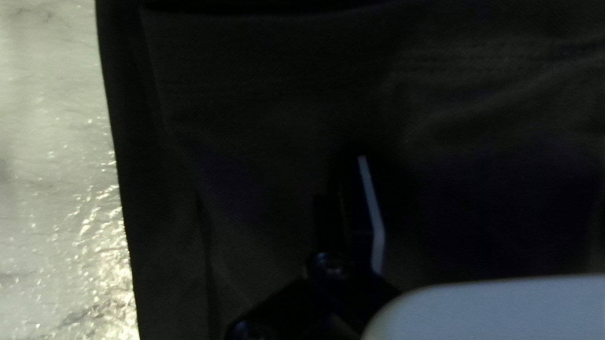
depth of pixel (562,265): 158 mm
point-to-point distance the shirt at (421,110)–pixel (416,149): 12 mm
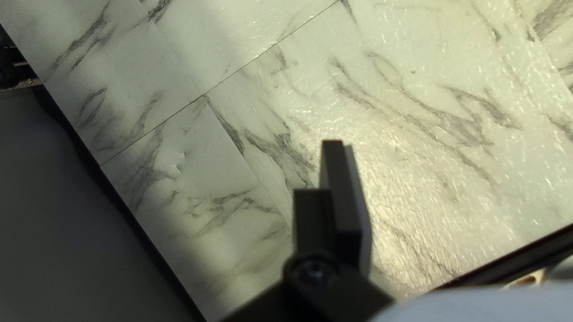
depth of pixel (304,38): 569 mm
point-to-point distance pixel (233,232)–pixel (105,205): 154 mm
